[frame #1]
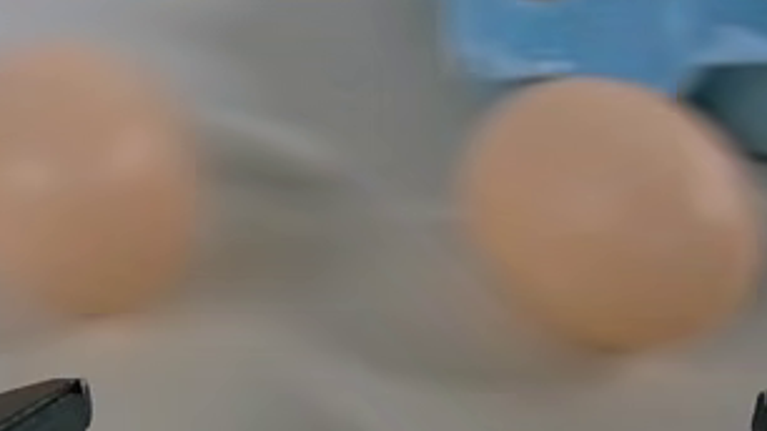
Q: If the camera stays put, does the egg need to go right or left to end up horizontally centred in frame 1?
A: Left.
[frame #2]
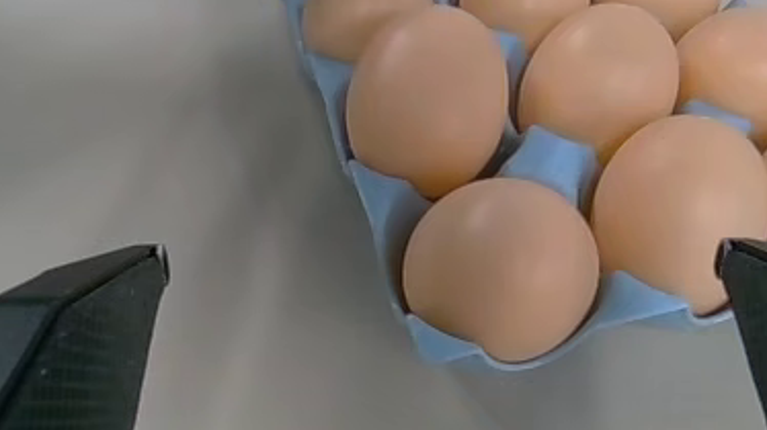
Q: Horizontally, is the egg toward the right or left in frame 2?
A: Right.
